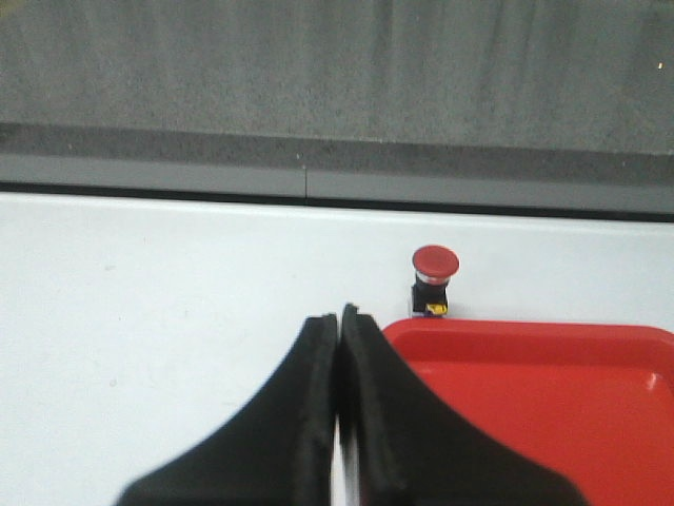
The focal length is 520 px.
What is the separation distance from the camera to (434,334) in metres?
0.424

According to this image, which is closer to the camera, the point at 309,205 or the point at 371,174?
the point at 371,174

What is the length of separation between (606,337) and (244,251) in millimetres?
342

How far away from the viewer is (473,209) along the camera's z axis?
607 millimetres

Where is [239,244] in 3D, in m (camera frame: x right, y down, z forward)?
(-0.104, 0.015, 0.547)

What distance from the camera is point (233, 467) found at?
0.198 feet

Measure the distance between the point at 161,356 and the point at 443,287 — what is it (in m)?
0.243

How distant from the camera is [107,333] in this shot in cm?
45.2

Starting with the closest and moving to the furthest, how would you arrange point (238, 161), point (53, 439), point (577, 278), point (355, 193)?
point (53, 439) < point (577, 278) < point (238, 161) < point (355, 193)

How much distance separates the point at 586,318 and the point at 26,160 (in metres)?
0.607

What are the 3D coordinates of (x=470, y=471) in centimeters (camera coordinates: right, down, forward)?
(1.5, 2.8, 6.0)

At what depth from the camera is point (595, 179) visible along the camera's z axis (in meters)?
0.553

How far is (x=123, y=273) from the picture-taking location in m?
0.509

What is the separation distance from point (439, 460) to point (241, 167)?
530 millimetres

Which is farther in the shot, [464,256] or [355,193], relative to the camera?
[355,193]

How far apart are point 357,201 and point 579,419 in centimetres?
32.0

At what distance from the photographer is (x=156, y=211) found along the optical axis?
58.6cm

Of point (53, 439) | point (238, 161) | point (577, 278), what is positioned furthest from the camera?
point (238, 161)

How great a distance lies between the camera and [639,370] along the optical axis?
43.1 centimetres

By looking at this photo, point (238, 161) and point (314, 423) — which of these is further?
point (238, 161)

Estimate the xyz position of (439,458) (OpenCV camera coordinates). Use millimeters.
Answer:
(12, 27, 62)

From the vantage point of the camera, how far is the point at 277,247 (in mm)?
546

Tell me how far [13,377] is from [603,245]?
57.5 centimetres
